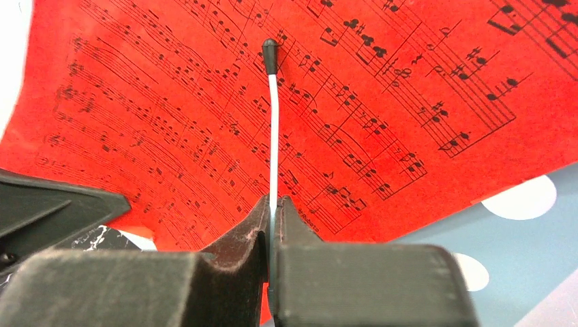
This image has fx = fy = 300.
The side offset from the fingertips to the red page works out to 5 centimetres to the right.
